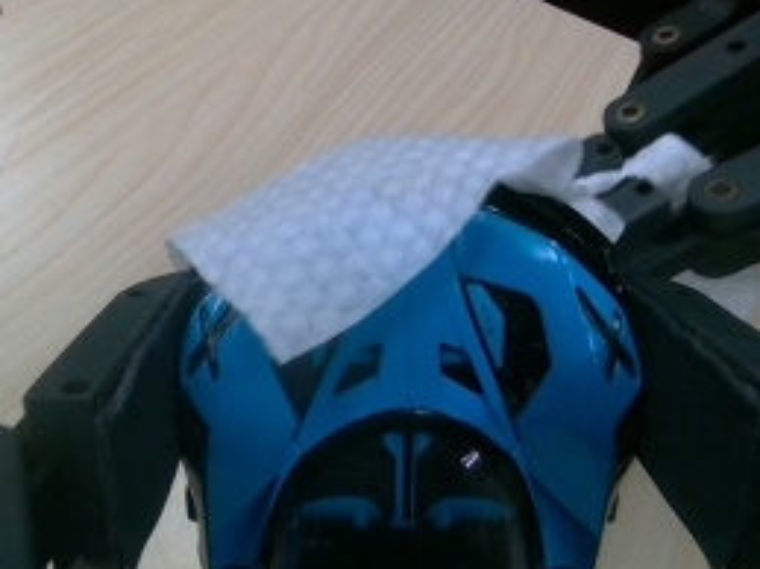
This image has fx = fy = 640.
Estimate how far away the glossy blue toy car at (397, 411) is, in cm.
8.2
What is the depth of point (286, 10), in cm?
37.1
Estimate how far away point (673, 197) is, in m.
0.111
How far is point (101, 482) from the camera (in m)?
0.067
